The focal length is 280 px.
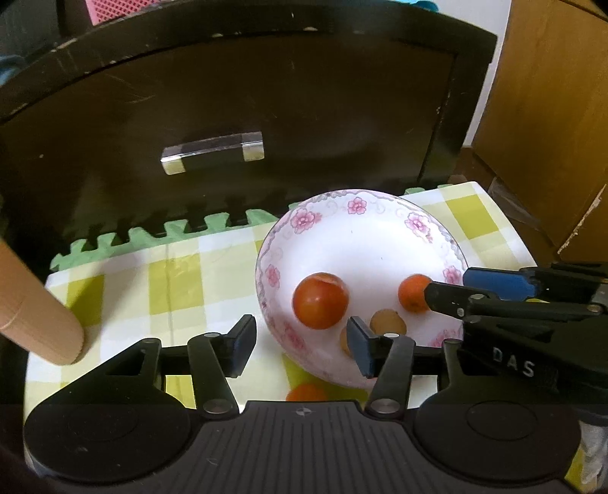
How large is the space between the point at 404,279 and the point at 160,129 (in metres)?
0.247

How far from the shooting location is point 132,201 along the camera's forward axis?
257 millimetres

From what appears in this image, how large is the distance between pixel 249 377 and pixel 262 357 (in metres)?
0.020

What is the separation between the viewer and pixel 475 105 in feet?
0.775

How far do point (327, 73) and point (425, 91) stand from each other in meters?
0.102

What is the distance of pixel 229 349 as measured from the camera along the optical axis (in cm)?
10.8

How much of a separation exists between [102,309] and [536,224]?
903 mm

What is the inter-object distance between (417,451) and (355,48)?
0.829 feet

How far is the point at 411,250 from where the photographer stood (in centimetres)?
26.3

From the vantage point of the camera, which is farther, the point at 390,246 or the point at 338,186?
the point at 338,186

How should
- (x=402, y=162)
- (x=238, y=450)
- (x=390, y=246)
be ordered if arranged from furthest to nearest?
(x=402, y=162), (x=390, y=246), (x=238, y=450)

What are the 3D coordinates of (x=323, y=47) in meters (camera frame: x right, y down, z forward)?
(0.017, -0.166, 0.182)

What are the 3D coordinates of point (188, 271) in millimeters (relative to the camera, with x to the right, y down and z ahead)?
(-110, 14, 259)

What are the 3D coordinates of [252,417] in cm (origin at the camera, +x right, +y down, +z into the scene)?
(-1.1, 3.6, 5.6)

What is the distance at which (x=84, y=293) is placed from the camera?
237 millimetres

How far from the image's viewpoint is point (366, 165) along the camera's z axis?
0.949 ft

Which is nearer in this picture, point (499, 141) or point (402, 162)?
point (402, 162)

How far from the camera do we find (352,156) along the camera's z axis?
10.92 inches

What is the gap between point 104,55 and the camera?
0.136 metres

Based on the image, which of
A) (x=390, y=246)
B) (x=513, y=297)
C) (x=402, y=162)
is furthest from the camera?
(x=402, y=162)

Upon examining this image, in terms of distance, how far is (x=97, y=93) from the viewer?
16.0 cm

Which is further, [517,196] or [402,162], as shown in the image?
[517,196]

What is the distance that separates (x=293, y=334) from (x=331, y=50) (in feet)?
0.746
